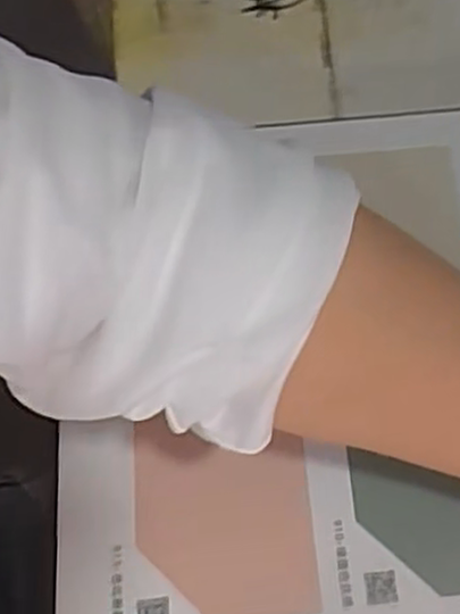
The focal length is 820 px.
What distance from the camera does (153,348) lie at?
0.711 ft

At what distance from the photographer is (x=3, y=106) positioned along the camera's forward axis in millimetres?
188

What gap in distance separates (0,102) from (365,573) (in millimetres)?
213

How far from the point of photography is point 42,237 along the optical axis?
0.189 meters

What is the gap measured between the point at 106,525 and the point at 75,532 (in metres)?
0.012

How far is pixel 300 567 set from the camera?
0.310 meters

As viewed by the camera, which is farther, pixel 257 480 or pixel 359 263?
pixel 257 480

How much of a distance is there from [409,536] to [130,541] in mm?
110

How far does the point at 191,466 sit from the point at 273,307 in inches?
5.54

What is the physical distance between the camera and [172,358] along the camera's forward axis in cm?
21.8

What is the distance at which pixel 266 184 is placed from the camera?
0.211 metres

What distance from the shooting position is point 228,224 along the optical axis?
8.14 inches

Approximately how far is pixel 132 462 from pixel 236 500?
45 millimetres

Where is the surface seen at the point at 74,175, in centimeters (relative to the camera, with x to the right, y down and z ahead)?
(-3.5, -2.9, 19.4)

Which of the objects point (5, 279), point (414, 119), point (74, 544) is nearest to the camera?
point (5, 279)

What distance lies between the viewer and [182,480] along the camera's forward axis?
0.331 meters

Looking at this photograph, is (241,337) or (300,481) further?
(300,481)

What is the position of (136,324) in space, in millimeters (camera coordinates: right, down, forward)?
(-23, 5, 213)

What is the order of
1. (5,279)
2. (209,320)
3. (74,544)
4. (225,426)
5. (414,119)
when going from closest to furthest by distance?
(5,279)
(209,320)
(225,426)
(74,544)
(414,119)

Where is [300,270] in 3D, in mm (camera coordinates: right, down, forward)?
(18, -9, 211)

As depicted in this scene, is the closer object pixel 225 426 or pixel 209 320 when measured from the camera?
pixel 209 320

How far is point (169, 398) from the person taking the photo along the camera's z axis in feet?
0.760
